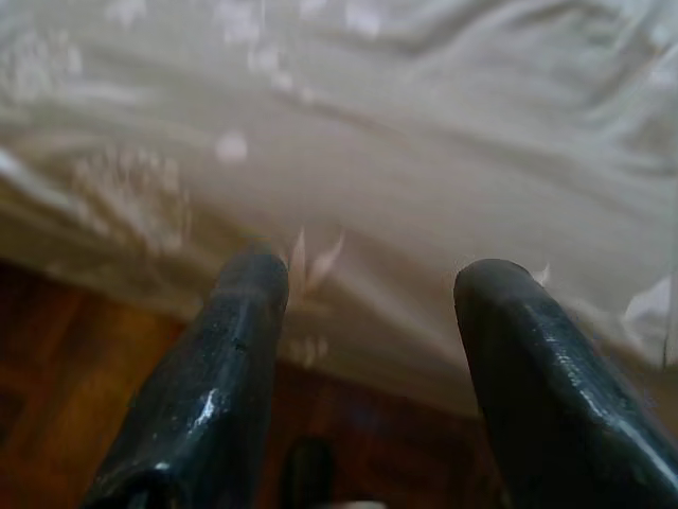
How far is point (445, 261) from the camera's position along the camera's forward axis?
0.927ft

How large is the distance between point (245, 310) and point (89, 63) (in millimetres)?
326

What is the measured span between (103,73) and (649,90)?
1.363 feet

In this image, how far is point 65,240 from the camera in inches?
12.30

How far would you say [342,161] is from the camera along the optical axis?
0.973 feet

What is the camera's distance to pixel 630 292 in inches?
11.03

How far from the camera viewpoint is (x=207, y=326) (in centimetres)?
6.6

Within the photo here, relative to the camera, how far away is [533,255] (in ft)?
0.93

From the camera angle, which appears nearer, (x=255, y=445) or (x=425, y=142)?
(x=255, y=445)

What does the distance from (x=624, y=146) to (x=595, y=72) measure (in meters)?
0.07

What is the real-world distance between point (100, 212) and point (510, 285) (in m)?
0.30

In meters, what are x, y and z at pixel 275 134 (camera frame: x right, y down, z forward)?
(-0.045, -0.084, 0.300)

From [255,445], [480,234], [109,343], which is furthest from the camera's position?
[109,343]

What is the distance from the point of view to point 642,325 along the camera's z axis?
0.904 feet

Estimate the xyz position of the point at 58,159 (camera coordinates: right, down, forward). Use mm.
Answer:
(-195, -65, 294)

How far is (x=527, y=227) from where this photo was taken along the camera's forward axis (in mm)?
289

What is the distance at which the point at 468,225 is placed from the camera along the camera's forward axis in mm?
288

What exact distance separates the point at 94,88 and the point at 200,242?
136mm

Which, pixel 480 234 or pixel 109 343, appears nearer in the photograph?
pixel 480 234

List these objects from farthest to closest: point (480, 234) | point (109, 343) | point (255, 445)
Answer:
point (109, 343) > point (480, 234) > point (255, 445)

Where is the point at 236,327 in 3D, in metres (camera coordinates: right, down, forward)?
(-0.016, 0.011, 0.065)

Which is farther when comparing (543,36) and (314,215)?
(543,36)

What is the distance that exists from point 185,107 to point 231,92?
3.4 cm
